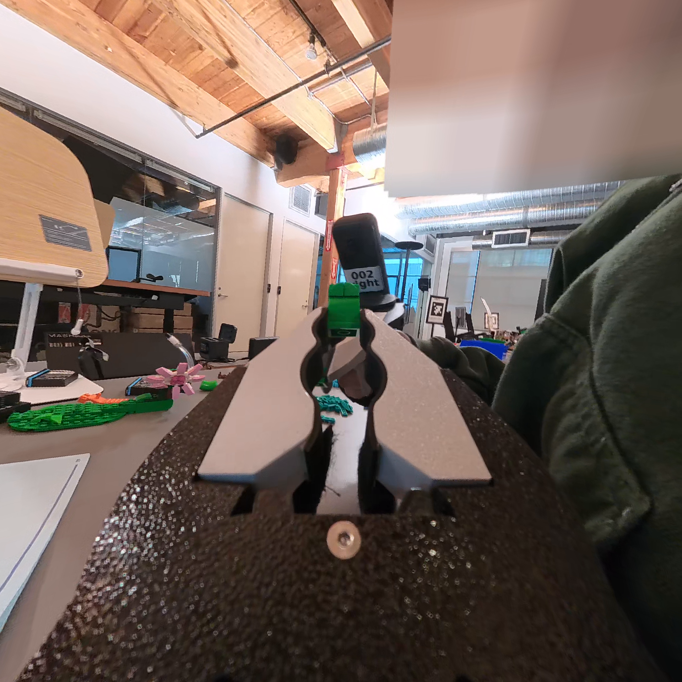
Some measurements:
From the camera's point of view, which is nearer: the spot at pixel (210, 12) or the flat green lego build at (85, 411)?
The flat green lego build at (85, 411).
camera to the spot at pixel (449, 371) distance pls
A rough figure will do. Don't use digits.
Nine centimetres.
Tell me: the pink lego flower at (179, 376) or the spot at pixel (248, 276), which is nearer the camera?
The pink lego flower at (179, 376).
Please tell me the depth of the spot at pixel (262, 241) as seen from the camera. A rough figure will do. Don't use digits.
Four hundred eighty-seven centimetres.
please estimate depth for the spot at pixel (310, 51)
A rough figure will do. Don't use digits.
Two hundred sixty-four centimetres.
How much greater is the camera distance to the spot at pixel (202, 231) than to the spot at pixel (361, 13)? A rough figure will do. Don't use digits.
One hundred ninety-two centimetres.
